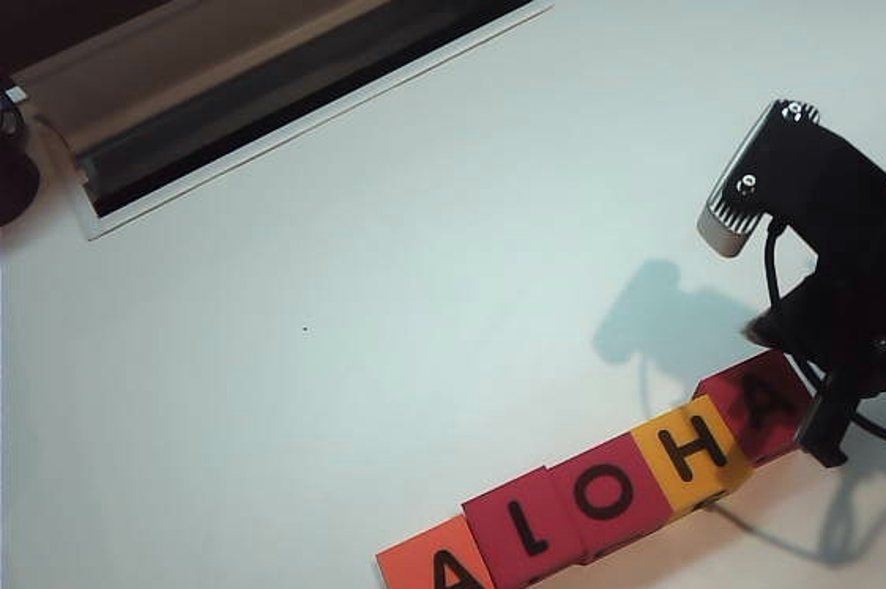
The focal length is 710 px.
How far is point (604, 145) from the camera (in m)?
0.528
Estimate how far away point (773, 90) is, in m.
0.538
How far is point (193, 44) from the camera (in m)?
0.557
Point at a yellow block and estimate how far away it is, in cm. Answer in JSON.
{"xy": [691, 452], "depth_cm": 38.7}
